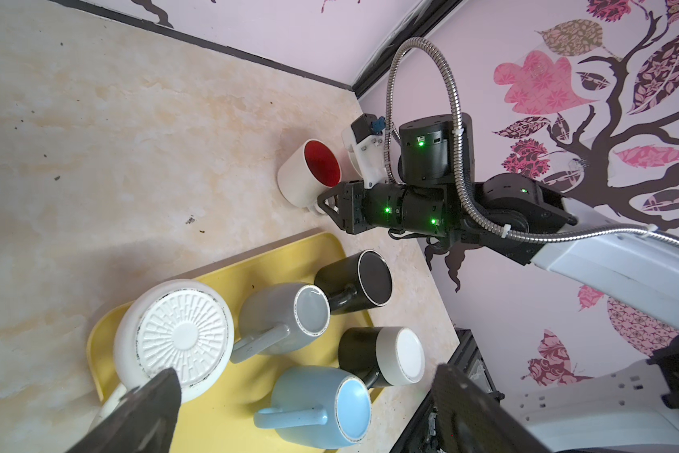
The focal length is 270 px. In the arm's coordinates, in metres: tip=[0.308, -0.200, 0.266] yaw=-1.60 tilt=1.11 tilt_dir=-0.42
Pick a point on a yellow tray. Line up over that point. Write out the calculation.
Yellow tray: pixel (220, 449)
Spot straight below the gripper: (153, 391)
Gap right in the picture ~ 0.079 m
Gap up in the picture ~ -0.051 m
Picture right, in the arm's axes = (cos(yaw), sin(yaw)) = (cos(-1.60), sin(-1.60)) = (-0.029, -1.000)
Picture up, in the arm's axes = (-sin(yaw), cos(yaw)) = (1.000, -0.029)
Move = gap right * picture right + gap up * picture up = 0.079 * (-0.029, -1.000) + (-0.051) * (1.000, -0.029) = (-0.053, -0.078) m
Target = tip + move = (0.308, -0.200) + (-0.053, -0.078) = (0.255, -0.278) m
Length of the move = sqrt((-0.053)**2 + (-0.078)**2) = 0.094 m
Lined up to begin with (within 0.02 m)? 0.094 >= 0.02, so no
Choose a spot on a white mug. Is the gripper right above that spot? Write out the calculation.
White mug: pixel (308, 174)
Spot straight below the gripper: (153, 391)
Gap right in the picture ~ 0.134 m
Gap up in the picture ~ 0.273 m
Picture right, in the arm's axes = (cos(yaw), sin(yaw)) = (cos(-1.60), sin(-1.60)) = (-0.029, -1.000)
Picture up, in the arm's axes = (-sin(yaw), cos(yaw)) = (1.000, -0.029)
Move = gap right * picture right + gap up * picture up = 0.134 * (-0.029, -1.000) + 0.273 * (1.000, -0.029) = (0.269, -0.142) m
Target = tip + move = (0.308, -0.200) + (0.269, -0.142) = (0.577, -0.342) m
Length of the move = sqrt(0.269**2 + (-0.142)**2) = 0.304 m
Lined up (within 0.02 m)? 0.304 >= 0.02, so no
